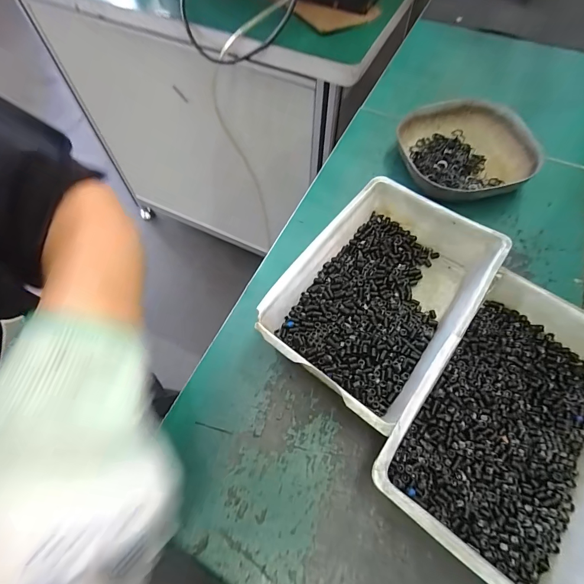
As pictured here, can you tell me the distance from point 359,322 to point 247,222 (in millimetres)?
751

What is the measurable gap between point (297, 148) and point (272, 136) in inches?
2.13

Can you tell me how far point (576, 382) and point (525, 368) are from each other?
0.146 ft

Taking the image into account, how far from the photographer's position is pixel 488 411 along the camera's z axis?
270 millimetres

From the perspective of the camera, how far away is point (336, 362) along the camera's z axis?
0.297 m

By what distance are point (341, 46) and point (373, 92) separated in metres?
0.105

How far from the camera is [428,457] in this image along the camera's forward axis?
256mm

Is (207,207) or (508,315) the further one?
(207,207)

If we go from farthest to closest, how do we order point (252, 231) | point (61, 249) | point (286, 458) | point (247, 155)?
point (252, 231) > point (247, 155) > point (286, 458) > point (61, 249)

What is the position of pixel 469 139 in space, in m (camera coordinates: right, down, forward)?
(0.220, -0.190, 0.434)

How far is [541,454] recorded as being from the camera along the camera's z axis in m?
0.262

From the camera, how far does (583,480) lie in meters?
0.252

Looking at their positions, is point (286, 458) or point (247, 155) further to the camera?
point (247, 155)

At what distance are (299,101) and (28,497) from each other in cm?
64.9

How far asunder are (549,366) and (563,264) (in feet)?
0.406

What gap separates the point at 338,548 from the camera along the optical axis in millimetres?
248

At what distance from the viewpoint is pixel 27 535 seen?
125 mm

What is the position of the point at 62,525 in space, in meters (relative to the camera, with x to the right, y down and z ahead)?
(-0.085, 0.086, 0.129)

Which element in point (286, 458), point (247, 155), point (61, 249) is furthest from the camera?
point (247, 155)

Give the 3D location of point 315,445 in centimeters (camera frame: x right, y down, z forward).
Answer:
(1.9, 12.3, 28.1)

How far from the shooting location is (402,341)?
0.999 feet

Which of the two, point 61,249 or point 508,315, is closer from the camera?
point 61,249

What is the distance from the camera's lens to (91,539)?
0.131 metres
